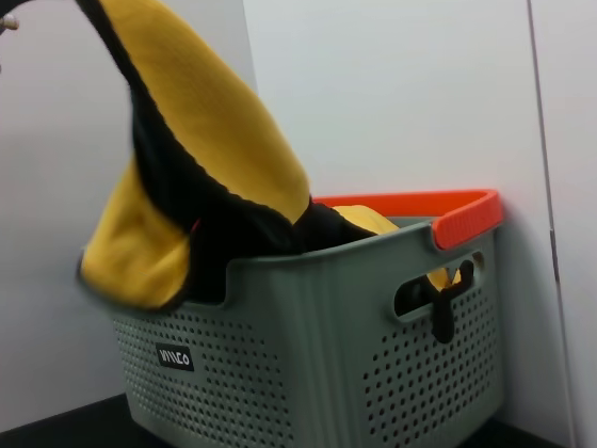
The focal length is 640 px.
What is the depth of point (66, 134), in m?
0.714
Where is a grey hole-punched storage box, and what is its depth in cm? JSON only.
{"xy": [315, 390], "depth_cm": 43.9}
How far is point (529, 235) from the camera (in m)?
0.558
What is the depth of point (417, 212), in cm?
63.0
